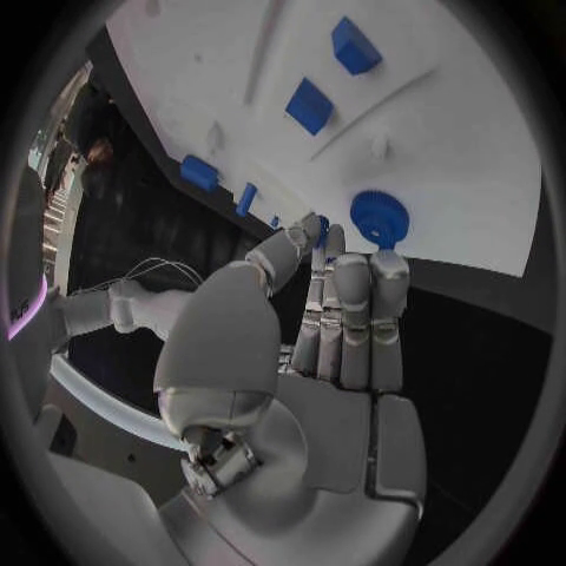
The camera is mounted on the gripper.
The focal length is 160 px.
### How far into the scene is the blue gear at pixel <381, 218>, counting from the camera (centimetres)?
11.5

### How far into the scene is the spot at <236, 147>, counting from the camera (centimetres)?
14.7

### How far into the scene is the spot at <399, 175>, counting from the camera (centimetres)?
8.6

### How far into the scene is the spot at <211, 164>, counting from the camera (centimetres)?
20.8

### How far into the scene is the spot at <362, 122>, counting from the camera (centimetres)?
6.9

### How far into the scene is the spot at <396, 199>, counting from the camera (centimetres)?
10.6

